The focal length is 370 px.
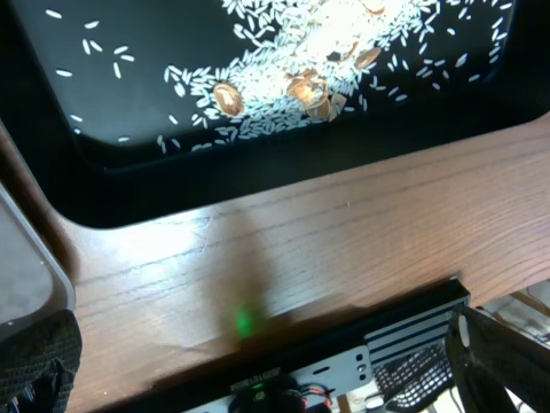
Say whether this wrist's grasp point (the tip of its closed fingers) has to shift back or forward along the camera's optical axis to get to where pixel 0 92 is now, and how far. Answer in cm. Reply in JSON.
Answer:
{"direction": "forward", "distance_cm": 4.1}

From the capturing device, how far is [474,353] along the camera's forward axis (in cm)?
8.6

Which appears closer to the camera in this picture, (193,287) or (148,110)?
(148,110)

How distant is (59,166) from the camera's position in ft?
0.56

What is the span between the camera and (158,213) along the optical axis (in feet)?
0.59

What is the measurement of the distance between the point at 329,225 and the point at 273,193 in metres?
0.06

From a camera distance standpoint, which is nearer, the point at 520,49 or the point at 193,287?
the point at 520,49

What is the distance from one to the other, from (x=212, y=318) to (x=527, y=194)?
0.28m

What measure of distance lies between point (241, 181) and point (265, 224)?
0.225 ft

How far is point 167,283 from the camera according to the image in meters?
0.26

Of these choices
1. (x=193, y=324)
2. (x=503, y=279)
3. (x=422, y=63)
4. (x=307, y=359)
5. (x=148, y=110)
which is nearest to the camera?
(x=148, y=110)

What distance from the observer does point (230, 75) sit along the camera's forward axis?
0.618 ft

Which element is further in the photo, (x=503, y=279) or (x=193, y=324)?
(x=503, y=279)

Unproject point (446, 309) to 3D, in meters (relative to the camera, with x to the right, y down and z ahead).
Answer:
(0.154, 0.092, 0.342)

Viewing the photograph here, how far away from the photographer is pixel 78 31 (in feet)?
0.52

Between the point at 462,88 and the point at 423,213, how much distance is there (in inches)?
3.83

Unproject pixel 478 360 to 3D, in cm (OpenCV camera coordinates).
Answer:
(4.5, 3.4, 8.4)

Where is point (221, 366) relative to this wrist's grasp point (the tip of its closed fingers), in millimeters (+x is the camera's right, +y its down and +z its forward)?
(-43, 110, 238)

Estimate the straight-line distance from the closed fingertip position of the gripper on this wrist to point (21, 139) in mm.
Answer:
126

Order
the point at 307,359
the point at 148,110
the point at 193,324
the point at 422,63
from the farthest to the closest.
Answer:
the point at 307,359 > the point at 193,324 > the point at 422,63 > the point at 148,110

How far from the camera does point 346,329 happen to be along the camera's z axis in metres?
0.34

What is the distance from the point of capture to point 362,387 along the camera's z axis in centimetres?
35.2

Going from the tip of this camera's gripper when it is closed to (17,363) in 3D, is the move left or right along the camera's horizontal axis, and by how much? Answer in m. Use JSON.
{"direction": "left", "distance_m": 0.046}

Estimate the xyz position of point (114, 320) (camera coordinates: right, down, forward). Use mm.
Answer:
(-118, 84, 266)

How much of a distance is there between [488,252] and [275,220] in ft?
0.71

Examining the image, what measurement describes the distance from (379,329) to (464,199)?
131mm

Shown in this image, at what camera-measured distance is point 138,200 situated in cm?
18.7
